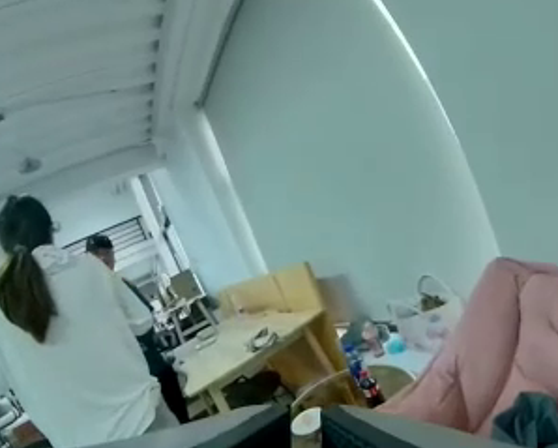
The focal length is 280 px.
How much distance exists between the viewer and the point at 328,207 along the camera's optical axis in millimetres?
1441

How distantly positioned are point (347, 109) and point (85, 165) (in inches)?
102.40

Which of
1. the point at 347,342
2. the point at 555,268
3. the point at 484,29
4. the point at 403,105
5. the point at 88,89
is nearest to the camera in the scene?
the point at 555,268

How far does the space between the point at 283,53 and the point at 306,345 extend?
4.992 feet

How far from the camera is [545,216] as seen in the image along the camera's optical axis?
622 millimetres

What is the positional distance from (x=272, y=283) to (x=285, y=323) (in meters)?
0.394

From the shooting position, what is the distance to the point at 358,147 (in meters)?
1.171

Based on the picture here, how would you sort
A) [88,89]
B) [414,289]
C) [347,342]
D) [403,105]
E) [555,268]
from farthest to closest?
[88,89], [347,342], [414,289], [403,105], [555,268]

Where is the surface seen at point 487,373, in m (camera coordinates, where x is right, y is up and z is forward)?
(0.476, -0.336, 0.490)

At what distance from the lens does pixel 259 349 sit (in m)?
1.203

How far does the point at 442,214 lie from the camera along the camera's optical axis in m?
0.951

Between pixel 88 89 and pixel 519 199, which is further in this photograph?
pixel 88 89

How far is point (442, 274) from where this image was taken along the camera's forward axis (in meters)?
1.032

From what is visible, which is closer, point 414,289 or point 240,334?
point 414,289

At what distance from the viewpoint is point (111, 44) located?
1.642 metres

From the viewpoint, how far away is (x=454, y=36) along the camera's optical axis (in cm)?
69.4

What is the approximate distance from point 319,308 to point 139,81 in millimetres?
2155

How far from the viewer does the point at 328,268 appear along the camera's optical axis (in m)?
1.607

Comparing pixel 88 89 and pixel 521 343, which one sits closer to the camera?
pixel 521 343

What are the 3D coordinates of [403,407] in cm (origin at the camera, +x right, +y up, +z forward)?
(31.2, -46.6, 58.8)

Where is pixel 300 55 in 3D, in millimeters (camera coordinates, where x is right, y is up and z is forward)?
(85, 789, 1251)

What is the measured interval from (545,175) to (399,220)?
0.589 m

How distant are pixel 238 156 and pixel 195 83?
0.658m
